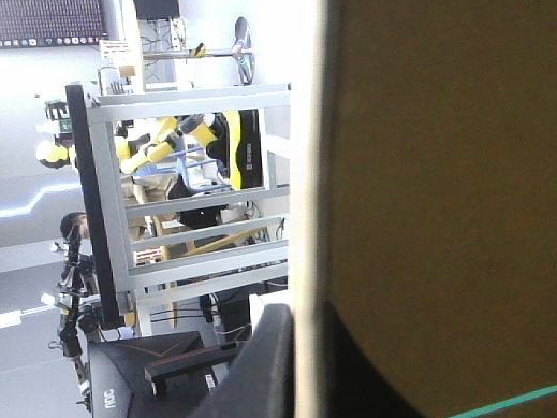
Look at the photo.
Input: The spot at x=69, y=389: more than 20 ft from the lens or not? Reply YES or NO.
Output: NO
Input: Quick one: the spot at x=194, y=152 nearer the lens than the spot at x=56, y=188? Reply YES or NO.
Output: YES
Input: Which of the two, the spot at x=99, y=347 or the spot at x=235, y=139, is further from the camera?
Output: the spot at x=235, y=139
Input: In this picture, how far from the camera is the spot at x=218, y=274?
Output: 6.1 ft
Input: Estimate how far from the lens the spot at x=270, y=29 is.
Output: 9.1 ft
